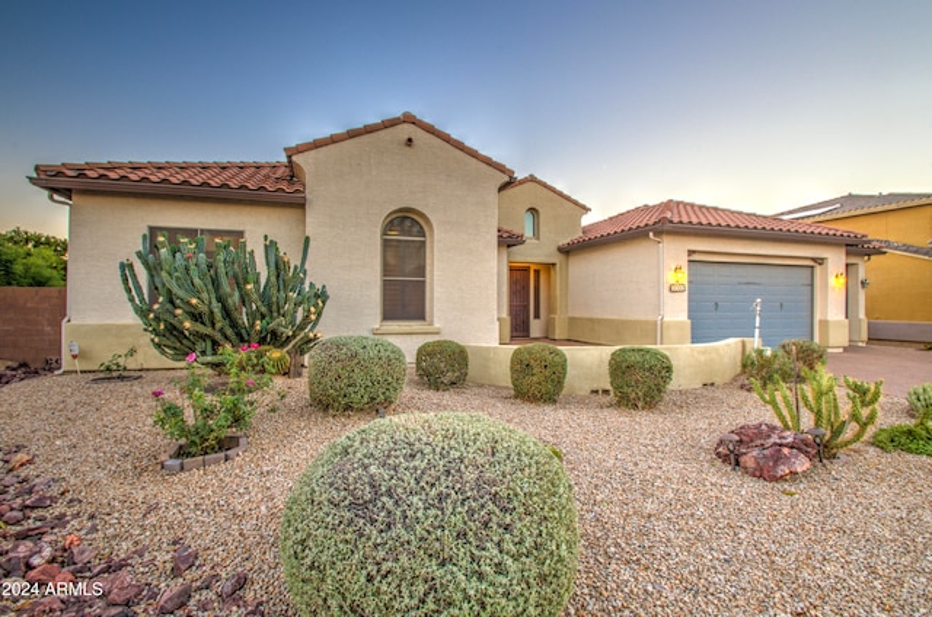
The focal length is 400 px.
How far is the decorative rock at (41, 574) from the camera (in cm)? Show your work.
Endpoints: (25, 576), (61, 570)
Physical size ≈ 24.1 cm
Apparent size = √((61 − 25)² + (576 − 570)²) = 36 px
Distance = focal length × physical size / apparent size = 400 × 24.1 / 36 = 267.8 cm
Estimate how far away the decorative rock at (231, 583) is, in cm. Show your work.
Endpoints: (219, 595), (246, 574)
Physical size ≈ 21.7 cm
Apparent size = √((246 − 219)² + (595 − 574)²) = 34 px
Distance = focal length × physical size / apparent size = 400 × 21.7 / 34 = 255.3 cm
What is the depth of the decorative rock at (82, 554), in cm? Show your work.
Endpoints: (68, 552), (97, 552)
Physical size ≈ 20.3 cm
Apparent size = 97 − 68 = 29 px
Distance = focal length × physical size / apparent size = 400 × 20.3 / 29 = 280.0 cm
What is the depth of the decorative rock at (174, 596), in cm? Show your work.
Endpoints: (157, 609), (192, 588)
Physical size ≈ 24.4 cm
Apparent size = √((192 − 157)² + (609 − 588)²) = 41 px
Distance = focal length × physical size / apparent size = 400 × 24.4 / 41 = 238.0 cm
